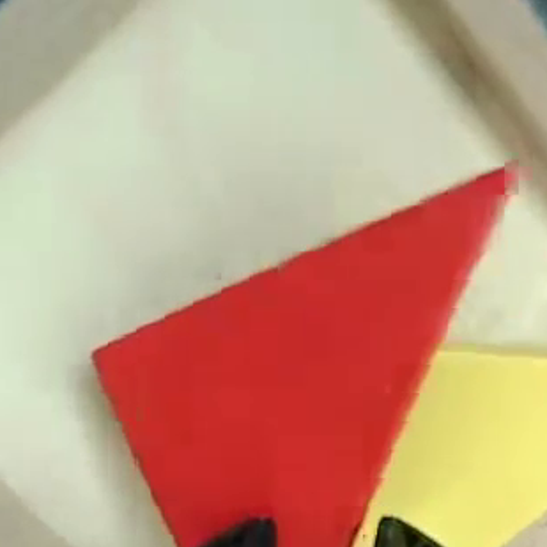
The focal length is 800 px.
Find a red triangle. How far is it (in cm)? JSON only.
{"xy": [261, 402], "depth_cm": 11.8}
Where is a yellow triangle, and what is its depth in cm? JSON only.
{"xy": [508, 432], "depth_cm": 12.9}
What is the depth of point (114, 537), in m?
0.136
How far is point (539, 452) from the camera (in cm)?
13.0
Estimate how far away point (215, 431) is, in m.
0.122
